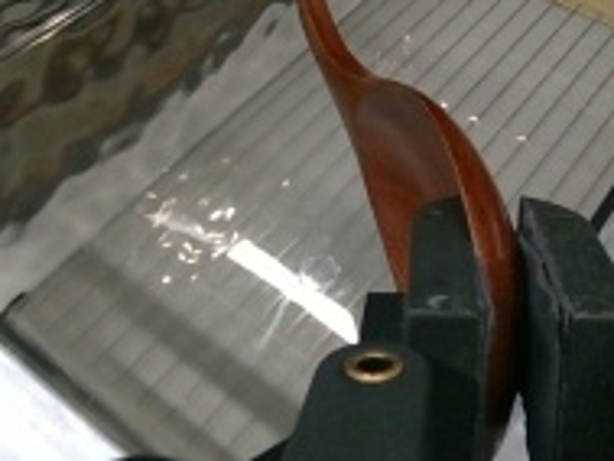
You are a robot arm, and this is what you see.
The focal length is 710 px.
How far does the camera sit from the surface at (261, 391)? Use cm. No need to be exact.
22cm.

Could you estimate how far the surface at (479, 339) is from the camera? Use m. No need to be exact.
0.07m.

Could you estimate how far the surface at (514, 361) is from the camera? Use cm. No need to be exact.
8cm.

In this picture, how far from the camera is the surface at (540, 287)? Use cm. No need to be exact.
8cm.

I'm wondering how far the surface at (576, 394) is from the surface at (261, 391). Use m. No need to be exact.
0.15m.

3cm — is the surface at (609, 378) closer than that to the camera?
No.

